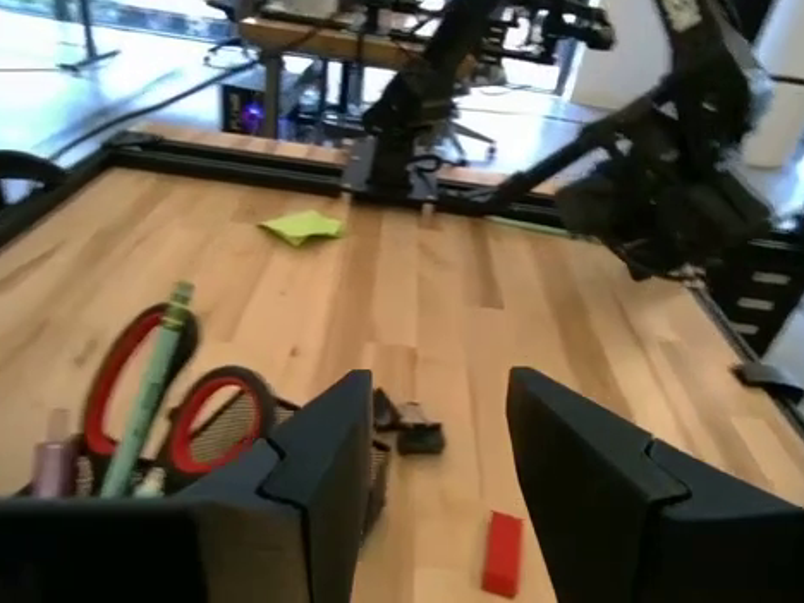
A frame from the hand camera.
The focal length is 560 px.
Sorting detections by x ascending, would the scissors at (177, 462) come before or after an object sitting exactly at the image centre? before
Gripper's leading side when heading for the scissors at (177, 462), camera view: left or right? left
Suppose you stand behind the camera facing the same way. Which shoulder, left or right, is the teal pen at (152, 390) farther from? right
